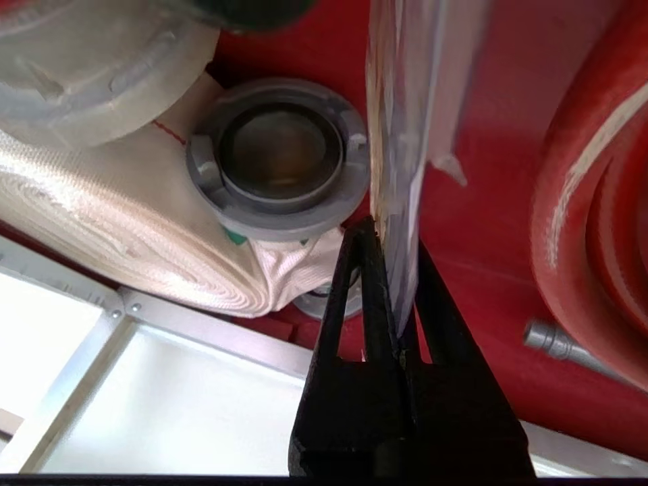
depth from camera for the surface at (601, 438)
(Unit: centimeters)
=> 39.5
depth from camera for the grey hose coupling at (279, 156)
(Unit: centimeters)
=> 26.6
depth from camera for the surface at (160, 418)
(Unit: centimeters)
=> 42.6
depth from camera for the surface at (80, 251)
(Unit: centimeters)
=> 38.6
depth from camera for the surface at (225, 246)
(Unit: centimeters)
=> 29.6
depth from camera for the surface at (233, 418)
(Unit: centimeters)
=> 41.8
